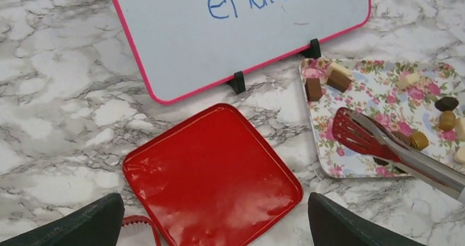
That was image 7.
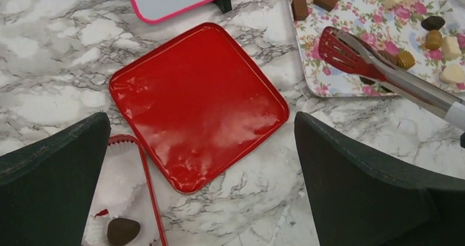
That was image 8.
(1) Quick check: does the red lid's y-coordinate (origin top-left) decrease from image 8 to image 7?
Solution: no
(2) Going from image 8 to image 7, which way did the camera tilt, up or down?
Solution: up
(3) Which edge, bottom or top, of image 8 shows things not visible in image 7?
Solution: bottom
